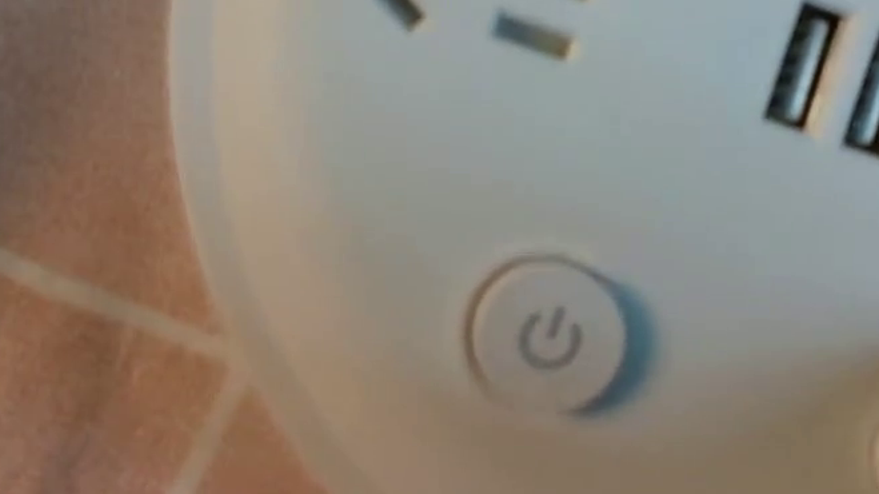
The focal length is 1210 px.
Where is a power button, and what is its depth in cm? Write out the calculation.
Position in the image: (547, 333)
Edge pixels: (468, 336), (624, 336)
Size in the image = 624 − 468 = 156 px
Actual size ≈ 1.5 cm
Distance = focal length × actual size / size in the image = 1210 × 1.5 / 156 = 11.6 cm
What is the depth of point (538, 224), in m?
0.116
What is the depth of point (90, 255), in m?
0.138
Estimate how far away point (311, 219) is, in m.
0.115
